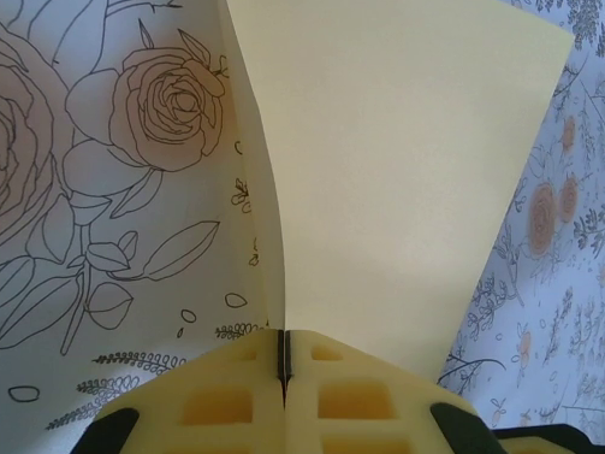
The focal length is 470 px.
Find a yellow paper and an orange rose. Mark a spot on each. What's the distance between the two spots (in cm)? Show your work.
Yellow paper: at (392, 88), depth ≈ 11.6 cm
Orange rose: at (541, 214), depth ≈ 24.5 cm
Gap across the image ≈ 11.8 cm
Depth gap = 24.5 - 11.6 = 12.9 cm
Total distance = √(gap across the image² + depth gap²) = √(11.8² + 12.9²) = 17.5 cm
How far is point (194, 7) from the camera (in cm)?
10.1
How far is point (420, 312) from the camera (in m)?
0.134
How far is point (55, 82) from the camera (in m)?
0.084
